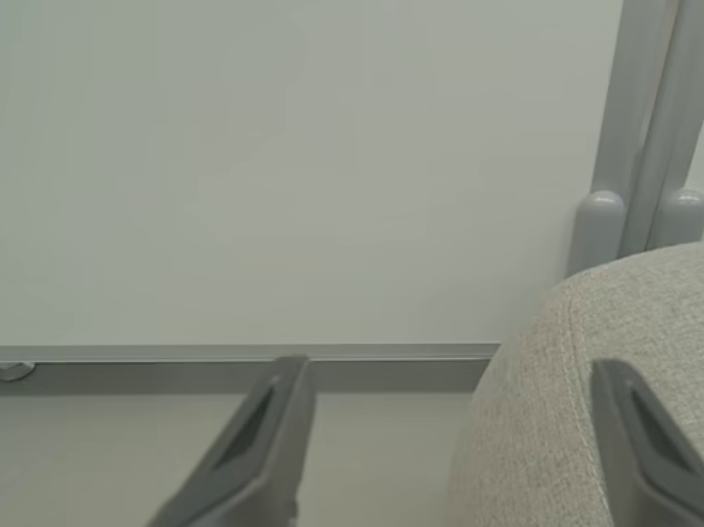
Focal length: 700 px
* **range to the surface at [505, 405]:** 26.5 cm
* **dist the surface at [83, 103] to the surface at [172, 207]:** 9.6 cm
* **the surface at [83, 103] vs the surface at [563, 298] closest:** the surface at [563, 298]
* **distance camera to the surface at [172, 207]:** 56.4 cm
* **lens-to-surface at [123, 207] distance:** 56.7 cm
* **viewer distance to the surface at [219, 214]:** 56.6 cm
